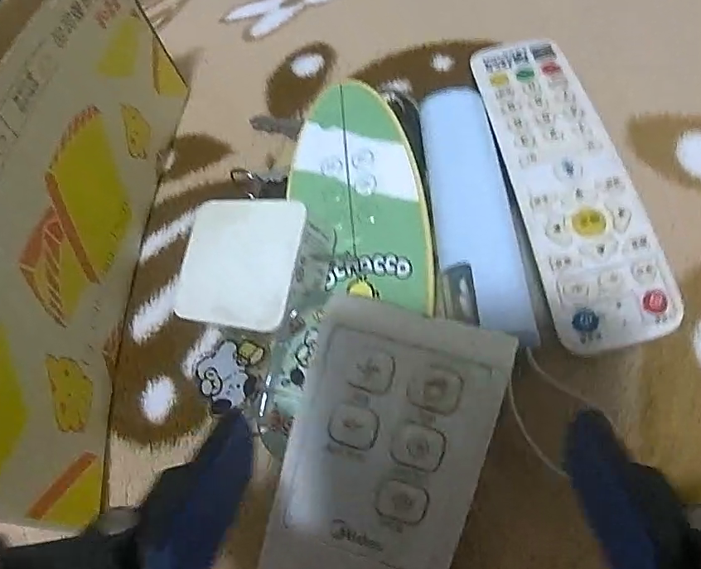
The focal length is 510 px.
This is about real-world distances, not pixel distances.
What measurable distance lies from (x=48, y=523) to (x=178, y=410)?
2.65 inches

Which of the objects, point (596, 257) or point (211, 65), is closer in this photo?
point (596, 257)

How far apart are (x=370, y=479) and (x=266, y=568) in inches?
1.58

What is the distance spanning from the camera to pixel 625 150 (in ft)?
0.57

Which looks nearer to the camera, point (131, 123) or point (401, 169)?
point (401, 169)

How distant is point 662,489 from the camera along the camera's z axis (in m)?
0.07

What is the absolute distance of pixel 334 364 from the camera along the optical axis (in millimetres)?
122

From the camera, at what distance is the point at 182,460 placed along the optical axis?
16.6 centimetres

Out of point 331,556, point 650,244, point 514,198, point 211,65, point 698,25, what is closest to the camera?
point 331,556

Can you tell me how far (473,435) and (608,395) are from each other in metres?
0.06

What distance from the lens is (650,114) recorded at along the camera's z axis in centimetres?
18.0

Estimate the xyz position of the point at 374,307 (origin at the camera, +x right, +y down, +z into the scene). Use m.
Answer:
(0.006, 0.006, 0.123)

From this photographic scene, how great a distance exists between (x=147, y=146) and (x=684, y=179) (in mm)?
238

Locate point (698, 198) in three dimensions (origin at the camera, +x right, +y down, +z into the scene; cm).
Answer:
(12.8, -3.3, 15.6)

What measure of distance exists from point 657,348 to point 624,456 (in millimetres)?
70

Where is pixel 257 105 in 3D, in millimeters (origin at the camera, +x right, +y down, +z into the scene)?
(-49, -90, 245)

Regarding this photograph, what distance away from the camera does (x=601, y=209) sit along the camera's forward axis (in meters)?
0.15

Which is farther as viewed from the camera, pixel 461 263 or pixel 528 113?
pixel 528 113

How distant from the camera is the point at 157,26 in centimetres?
37.5

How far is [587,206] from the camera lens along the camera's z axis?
0.15m

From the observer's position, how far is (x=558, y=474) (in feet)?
0.42

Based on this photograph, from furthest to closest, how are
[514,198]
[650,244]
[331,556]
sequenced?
[514,198]
[650,244]
[331,556]
